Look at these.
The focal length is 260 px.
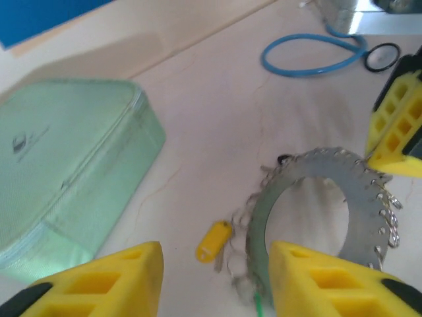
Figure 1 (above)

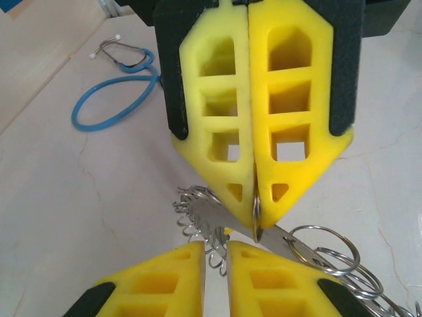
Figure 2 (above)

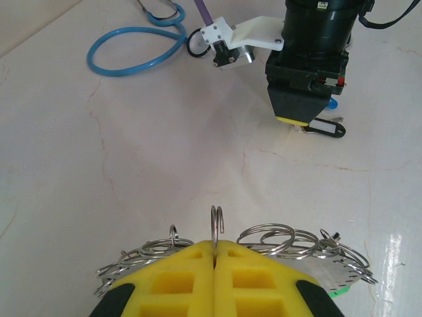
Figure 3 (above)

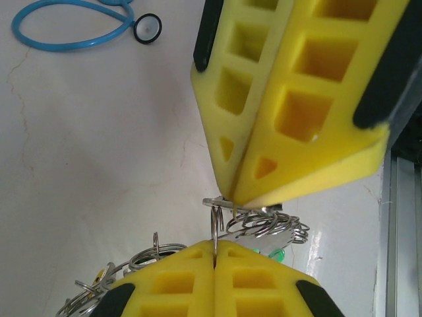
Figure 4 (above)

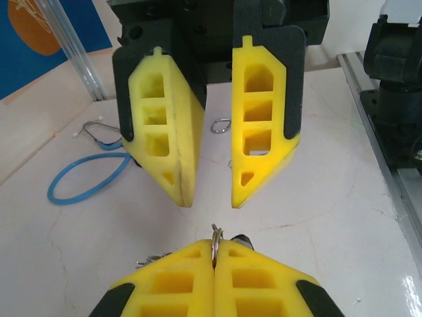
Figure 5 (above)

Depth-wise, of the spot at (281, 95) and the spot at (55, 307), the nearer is the spot at (281, 95).
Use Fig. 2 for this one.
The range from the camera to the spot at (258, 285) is 7.1cm.
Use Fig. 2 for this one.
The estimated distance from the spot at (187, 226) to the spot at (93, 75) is 41.7cm.
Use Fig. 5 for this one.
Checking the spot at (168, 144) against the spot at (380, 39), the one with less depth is the spot at (168, 144).
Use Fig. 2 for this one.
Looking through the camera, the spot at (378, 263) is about 20.3cm away.
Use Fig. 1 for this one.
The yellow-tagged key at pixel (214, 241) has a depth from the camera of 26.3cm.
